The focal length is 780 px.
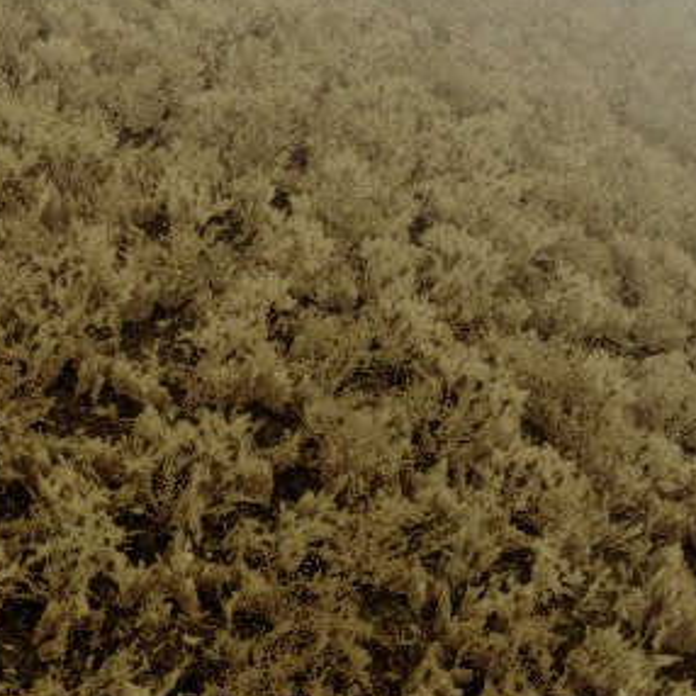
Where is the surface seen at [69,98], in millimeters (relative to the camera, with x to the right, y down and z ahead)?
(-2418, -2200, 6633)

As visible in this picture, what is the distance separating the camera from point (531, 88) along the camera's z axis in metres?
9.71

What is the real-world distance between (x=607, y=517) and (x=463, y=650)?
1441mm

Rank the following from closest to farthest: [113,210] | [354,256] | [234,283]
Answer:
1. [234,283]
2. [113,210]
3. [354,256]

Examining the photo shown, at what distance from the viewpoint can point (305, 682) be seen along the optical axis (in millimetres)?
3799

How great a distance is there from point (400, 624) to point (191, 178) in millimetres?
3432

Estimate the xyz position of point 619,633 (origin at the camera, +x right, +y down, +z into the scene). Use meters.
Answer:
(1.55, 1.55, 4.69)

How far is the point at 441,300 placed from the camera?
6.00 m

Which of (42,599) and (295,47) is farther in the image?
(295,47)

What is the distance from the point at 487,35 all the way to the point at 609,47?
263 centimetres

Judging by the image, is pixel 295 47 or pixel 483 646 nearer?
pixel 483 646

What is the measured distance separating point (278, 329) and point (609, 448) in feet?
7.88

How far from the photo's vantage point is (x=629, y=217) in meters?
7.93

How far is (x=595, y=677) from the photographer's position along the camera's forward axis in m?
4.27

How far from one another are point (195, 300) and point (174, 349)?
40 cm

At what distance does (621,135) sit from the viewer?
9.60 m

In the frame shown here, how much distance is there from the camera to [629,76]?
37.7 ft

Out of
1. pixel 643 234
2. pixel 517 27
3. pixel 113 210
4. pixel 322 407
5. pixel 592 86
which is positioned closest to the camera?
pixel 322 407

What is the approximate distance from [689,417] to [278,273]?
317 cm

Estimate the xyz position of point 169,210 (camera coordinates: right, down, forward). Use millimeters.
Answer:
(-1296, -1038, 5678)

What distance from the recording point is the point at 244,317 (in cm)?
515

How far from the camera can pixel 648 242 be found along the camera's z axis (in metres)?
7.63

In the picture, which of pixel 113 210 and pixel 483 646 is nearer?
pixel 483 646
